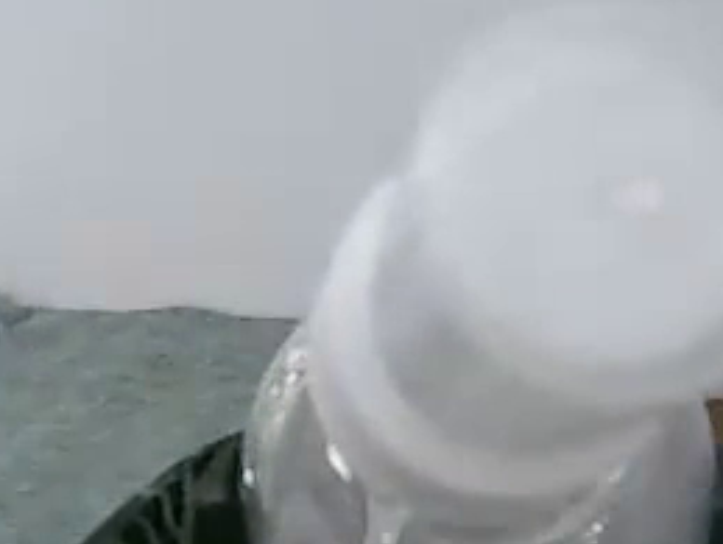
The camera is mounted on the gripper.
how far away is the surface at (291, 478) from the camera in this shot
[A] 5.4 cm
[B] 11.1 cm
B
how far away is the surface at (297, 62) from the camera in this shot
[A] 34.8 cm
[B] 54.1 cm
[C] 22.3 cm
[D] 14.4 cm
B
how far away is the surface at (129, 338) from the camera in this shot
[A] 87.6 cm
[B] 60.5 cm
B
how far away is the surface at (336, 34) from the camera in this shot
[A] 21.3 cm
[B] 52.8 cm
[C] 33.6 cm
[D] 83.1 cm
B
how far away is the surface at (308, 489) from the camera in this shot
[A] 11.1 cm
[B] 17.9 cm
A
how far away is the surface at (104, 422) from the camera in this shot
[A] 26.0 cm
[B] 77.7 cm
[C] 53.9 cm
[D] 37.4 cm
C
